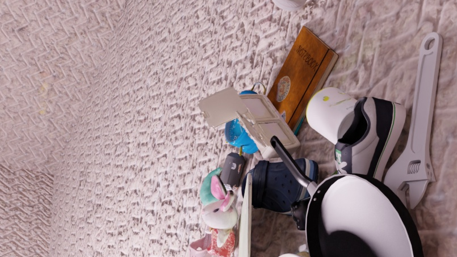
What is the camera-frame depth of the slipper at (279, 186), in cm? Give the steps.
Opposite edges: (242, 181), (316, 181)
Physical span parallel to the image plane ≈ 14.7 cm
Apparent span = 316 - 242 = 74 px
Focal length ≈ 520 px
Distance from the camera = focal length × physical span / apparent span = 520 × 14.7 / 74 = 103.3 cm
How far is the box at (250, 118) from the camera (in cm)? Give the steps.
Opposite edges: (203, 98), (295, 152)
Physical span parallel to the image plane ≈ 20.0 cm
Apparent span = √((295 - 203)² + (152 - 98)²) = 107 px
Distance from the camera = focal length × physical span / apparent span = 520 × 20.0 / 107 = 97.2 cm
